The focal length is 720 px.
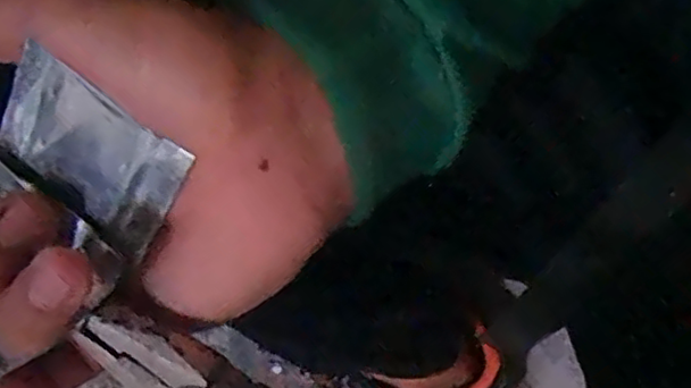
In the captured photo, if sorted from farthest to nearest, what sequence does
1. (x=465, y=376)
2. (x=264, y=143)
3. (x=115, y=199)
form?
(x=465, y=376) > (x=115, y=199) > (x=264, y=143)

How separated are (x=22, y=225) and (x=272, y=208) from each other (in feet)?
0.23

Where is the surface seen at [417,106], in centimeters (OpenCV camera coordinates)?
(2.0, -2.4, 19.8)

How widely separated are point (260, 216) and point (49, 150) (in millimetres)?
66

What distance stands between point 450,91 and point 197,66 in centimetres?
7.1

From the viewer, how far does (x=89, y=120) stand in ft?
0.63

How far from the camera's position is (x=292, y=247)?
190 mm

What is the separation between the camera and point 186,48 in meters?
0.17

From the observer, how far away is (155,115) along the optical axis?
0.585ft

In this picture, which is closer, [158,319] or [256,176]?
[256,176]

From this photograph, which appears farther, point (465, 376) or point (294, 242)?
point (465, 376)

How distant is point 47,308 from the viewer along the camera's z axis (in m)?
0.18

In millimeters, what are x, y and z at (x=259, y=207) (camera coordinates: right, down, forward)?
(-22, 3, 183)

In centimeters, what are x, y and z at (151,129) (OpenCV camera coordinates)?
(-4.9, -1.6, 18.2)

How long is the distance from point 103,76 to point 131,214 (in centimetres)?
4.2

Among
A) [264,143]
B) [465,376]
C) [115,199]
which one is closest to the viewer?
[264,143]

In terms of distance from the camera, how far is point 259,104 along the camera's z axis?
177 millimetres

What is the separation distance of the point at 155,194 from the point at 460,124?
3.45 inches

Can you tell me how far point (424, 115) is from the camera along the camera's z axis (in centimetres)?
20.0

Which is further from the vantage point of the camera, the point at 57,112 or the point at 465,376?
the point at 465,376

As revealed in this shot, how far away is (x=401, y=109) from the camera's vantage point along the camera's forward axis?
19.6 cm

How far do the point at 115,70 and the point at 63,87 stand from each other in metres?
0.03

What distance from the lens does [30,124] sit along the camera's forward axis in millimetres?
201
